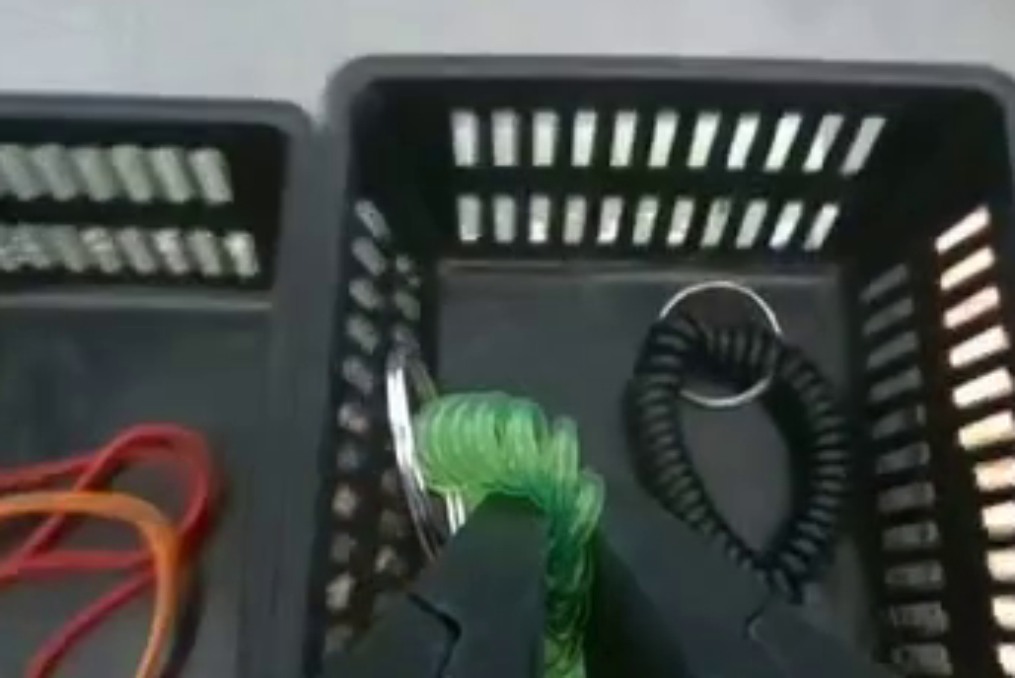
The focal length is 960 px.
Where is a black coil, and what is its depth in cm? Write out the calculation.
Position in the image: (738, 353)
Edge pixels: (638, 361), (846, 513)
Size in pixels = sqrt((846 - 638)**2 + (513 - 361)**2) = 258 px
Physical size ~ 4.7 cm
Distance = focal length * physical size / size in pixels = 960 * 4.7 / 258 = 17.5 cm
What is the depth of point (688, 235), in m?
0.190
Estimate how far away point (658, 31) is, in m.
1.354
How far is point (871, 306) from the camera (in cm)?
18.6
